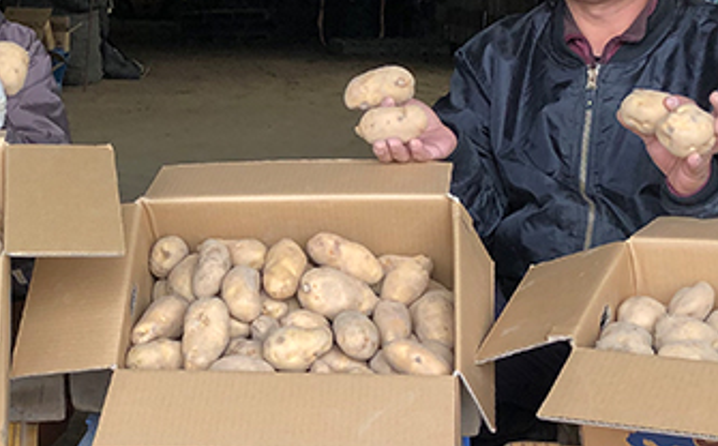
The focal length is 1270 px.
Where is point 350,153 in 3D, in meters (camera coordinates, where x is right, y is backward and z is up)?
(-0.04, -5.79, 0.32)

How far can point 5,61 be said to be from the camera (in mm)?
1954

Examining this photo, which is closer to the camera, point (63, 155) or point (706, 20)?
point (63, 155)

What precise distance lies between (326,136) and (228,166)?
4415 mm

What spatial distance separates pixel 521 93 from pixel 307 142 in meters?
3.98

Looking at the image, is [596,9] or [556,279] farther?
[596,9]

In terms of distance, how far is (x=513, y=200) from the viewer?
2.11 metres

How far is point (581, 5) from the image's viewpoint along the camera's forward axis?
2041mm

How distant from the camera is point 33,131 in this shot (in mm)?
2078

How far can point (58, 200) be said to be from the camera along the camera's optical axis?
1462mm

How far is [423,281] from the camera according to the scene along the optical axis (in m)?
1.75

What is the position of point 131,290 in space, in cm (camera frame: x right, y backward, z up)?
(-29, -160, -9)

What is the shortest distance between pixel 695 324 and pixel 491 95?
73cm

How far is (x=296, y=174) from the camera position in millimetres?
1801

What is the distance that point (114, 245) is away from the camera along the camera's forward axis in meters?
1.41

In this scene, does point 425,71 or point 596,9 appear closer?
point 596,9

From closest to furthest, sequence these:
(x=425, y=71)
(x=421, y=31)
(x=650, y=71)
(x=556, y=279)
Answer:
1. (x=556, y=279)
2. (x=650, y=71)
3. (x=425, y=71)
4. (x=421, y=31)

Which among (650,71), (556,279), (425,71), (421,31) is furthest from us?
(421,31)

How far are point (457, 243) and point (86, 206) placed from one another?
47cm

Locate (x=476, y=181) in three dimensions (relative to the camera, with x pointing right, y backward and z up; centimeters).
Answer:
(19, -210, 7)

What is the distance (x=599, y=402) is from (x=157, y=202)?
713 mm

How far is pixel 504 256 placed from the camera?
2.11 meters

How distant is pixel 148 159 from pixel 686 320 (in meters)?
4.16
